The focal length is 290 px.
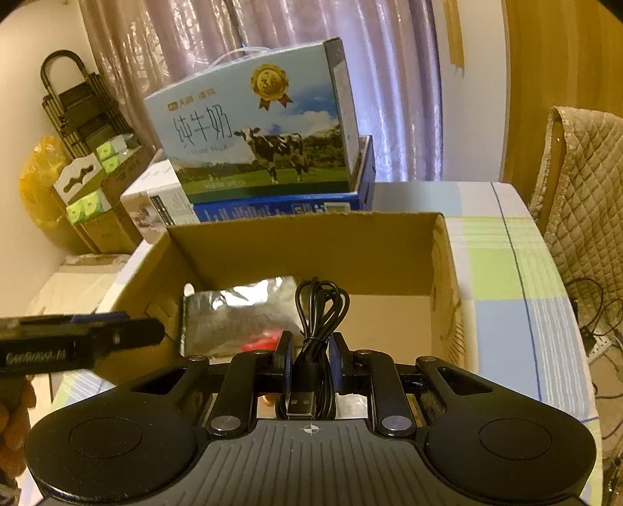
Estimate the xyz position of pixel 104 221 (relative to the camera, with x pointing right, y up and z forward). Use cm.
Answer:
(-87.5, 20.6, 100.5)

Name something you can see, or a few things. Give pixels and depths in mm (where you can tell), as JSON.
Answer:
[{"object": "box", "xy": [311, 241], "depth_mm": 316}, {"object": "coiled black USB cable", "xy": [317, 311]}, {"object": "yellow bag", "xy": [38, 182]}, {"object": "foil pouch", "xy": [233, 315], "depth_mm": 334}]

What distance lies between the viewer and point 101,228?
1.04 m

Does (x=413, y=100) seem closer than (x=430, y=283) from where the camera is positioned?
No

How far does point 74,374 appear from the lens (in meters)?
0.37

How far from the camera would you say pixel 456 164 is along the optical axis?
2.994ft

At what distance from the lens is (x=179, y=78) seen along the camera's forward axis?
1207 mm

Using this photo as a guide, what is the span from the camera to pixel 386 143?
50.14 inches

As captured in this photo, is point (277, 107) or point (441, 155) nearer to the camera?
point (277, 107)

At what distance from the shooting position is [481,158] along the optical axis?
0.60m

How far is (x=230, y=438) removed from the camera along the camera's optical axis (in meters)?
0.05

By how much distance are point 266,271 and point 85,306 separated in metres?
1.04

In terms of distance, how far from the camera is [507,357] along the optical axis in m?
0.26

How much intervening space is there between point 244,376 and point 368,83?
134.9 cm

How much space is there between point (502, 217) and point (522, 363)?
266 mm

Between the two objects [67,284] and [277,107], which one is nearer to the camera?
[277,107]

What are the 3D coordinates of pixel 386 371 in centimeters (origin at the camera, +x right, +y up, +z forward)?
(2.3, -3.0, 8.2)

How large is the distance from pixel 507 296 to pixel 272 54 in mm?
409
